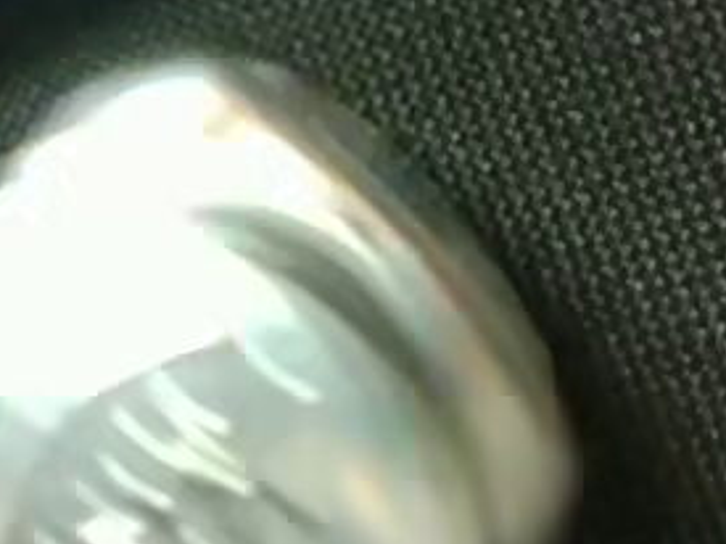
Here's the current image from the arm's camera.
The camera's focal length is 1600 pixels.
From where this photo was taken, how far away is the spot at (611,257) in cm? -> 14.4cm.
camera to the spot at (196,1) distance pls
(Unit: cm) -> 14.4cm.
Tell me the distance from the viewpoint to the spot at (3,3). (Unit: cm) -> 14.5cm.
How far does the spot at (407,114) lie from the point of view of this shot in cm? -> 14.4cm.
Tell me the distance between the spot at (605,33) and the spot at (407,114). (Unit: cm) -> 1.9cm.
